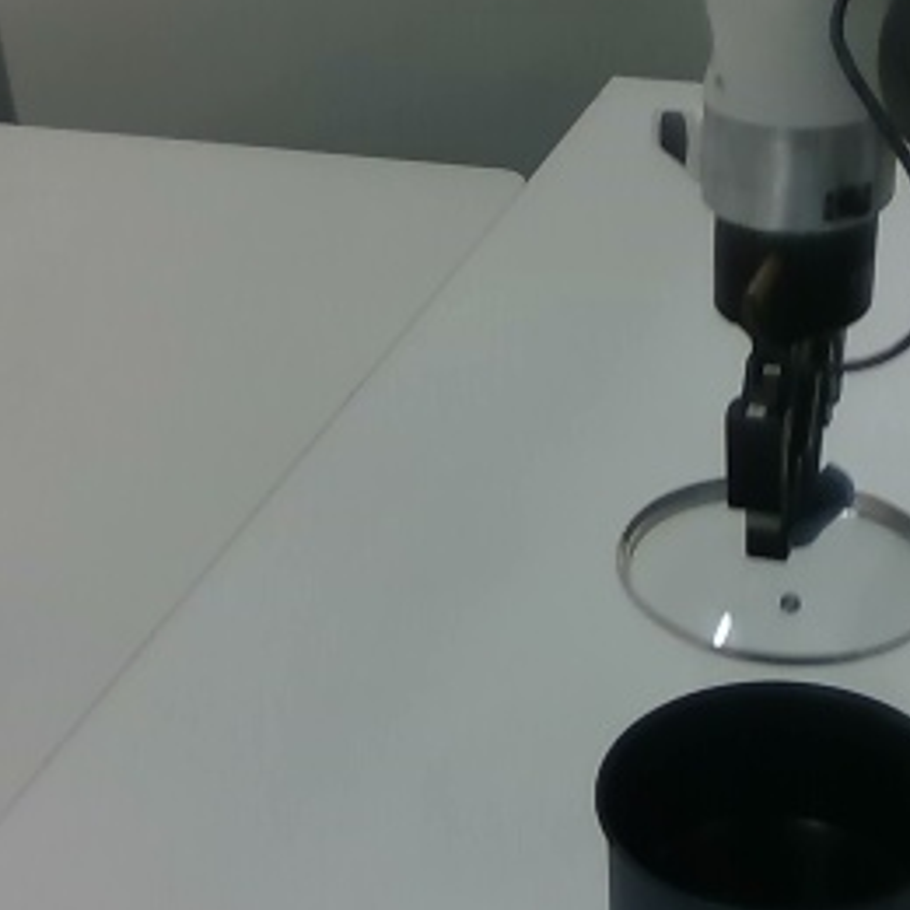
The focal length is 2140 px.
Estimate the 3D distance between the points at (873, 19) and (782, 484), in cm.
21.2
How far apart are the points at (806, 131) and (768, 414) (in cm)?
12.7
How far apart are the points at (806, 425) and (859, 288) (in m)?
0.07
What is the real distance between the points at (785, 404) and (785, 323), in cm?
4.1
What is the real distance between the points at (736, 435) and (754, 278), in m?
0.07
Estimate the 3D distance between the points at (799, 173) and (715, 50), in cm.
6.5
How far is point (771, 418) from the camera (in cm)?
96.0
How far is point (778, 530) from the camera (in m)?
1.02
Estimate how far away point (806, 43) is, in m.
0.89
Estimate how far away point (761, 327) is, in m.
0.97
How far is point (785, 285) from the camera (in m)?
0.95
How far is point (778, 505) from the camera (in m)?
0.99
